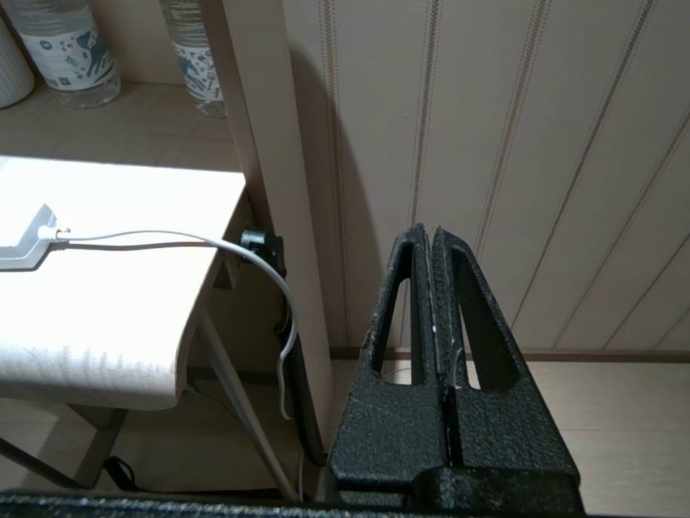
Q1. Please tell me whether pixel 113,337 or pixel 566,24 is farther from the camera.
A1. When pixel 113,337 and pixel 566,24 are compared by camera distance, the farther is pixel 566,24.

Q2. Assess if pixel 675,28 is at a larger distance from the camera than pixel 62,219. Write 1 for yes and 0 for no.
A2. 1

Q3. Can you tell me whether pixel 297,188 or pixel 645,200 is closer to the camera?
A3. Of pixel 645,200 and pixel 297,188, the one nearer the lens is pixel 297,188.

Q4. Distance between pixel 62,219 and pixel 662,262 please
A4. The 3D distance between pixel 62,219 and pixel 662,262 comes to 0.90 metres.

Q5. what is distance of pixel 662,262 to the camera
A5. Along the camera's viewing axis, pixel 662,262 is 0.79 metres out.

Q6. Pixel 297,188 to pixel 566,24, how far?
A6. The direct distance between pixel 297,188 and pixel 566,24 works out to 0.37 metres.

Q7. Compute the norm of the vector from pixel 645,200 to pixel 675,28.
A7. The real-world distance between pixel 645,200 and pixel 675,28 is approximately 0.28 metres.

